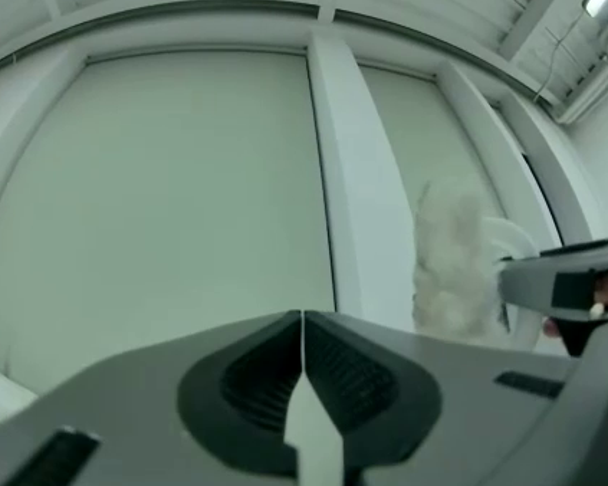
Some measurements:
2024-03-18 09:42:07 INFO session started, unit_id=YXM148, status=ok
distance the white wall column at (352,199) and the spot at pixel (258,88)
~836 mm
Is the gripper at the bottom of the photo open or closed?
The gripper looks closed, with its two finger tips together.
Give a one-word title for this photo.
Gripper
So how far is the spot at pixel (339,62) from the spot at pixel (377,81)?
~368 mm
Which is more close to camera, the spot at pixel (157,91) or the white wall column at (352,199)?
the white wall column at (352,199)
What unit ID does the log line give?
YXM148
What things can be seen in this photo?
A gripper with dark fingers, a blurry whitish-beige object, another grey and black device at the right, pale panels, white columns and ceiling beams.
